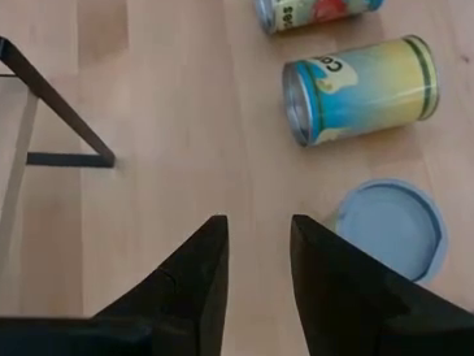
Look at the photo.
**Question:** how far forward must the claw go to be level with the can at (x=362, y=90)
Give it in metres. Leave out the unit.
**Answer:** 0.201

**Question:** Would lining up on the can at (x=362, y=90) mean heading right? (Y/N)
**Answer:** Y.

